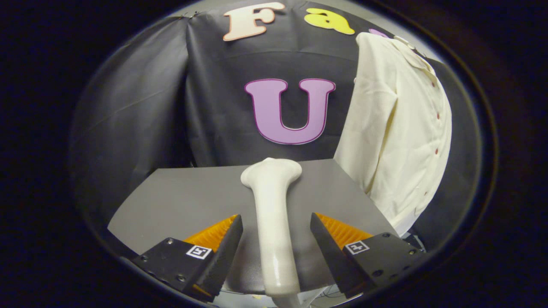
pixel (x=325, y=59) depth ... 35 cm.
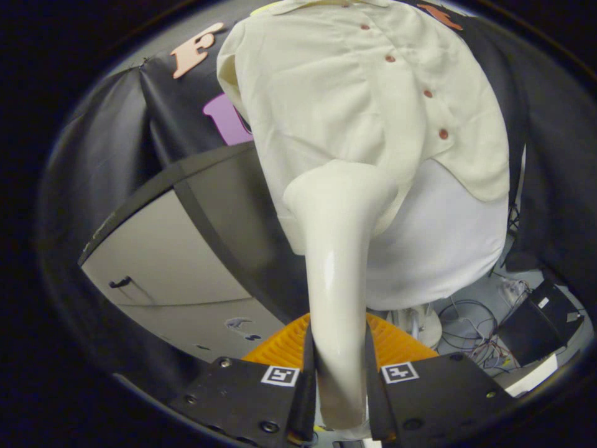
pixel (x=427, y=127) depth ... 20 cm.
